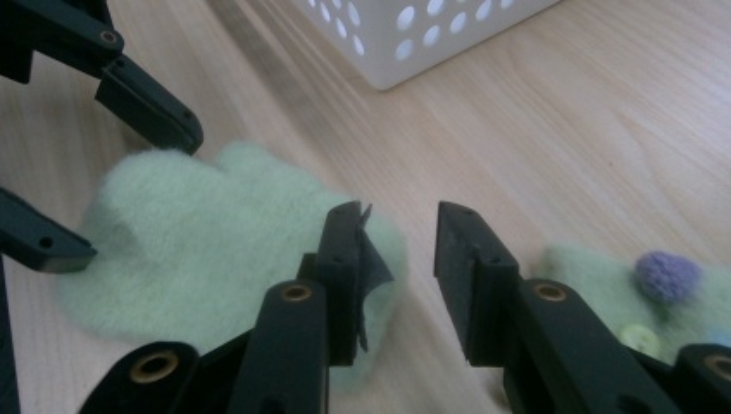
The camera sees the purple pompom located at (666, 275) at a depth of 113 millimetres.
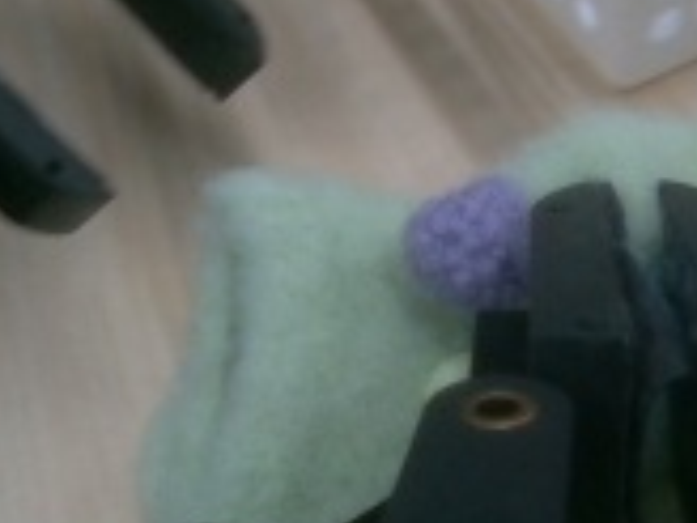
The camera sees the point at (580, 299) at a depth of 78 millimetres.
